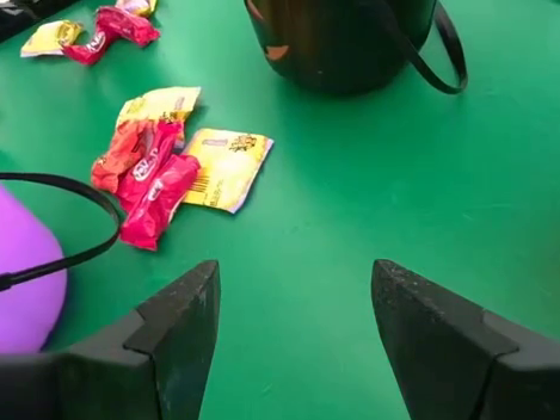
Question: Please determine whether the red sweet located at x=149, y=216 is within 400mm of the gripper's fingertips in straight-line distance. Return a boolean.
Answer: true

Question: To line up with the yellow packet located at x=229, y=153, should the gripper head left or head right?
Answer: left

